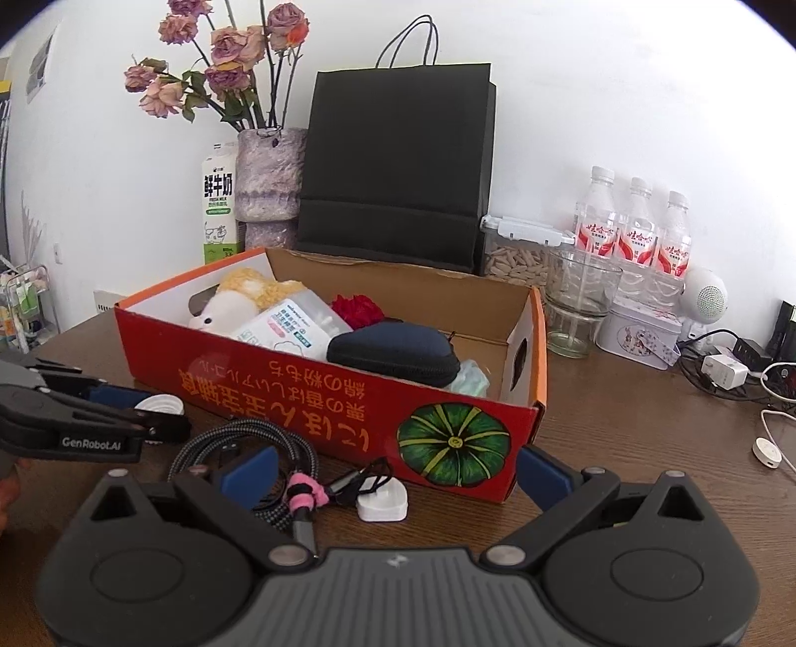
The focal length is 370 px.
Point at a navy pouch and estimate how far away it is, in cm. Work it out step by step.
Location: (393, 349)
Endpoints: (338, 335), (459, 363)
Span in the image = √((459 - 338)² + (363 - 335)²) = 124 px
Actual span ≈ 6.7 cm
Distance from the camera = focal length × actual span / span in the image = 370 × 6.7 / 124 = 20.0 cm
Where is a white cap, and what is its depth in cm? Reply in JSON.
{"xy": [598, 173], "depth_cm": 40.0}
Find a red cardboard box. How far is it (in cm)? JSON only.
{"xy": [441, 439], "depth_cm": 18.7}
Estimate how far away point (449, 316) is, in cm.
39.6
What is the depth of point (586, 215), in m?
0.420
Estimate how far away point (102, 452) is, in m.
0.131
